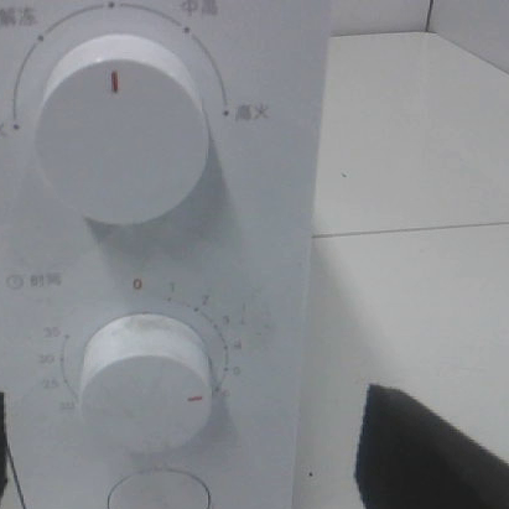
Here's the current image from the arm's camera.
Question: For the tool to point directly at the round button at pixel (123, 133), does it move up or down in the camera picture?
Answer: up

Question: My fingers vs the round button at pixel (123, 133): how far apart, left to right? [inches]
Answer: left 0.5

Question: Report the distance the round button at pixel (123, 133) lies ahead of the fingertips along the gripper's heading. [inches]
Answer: 1.1

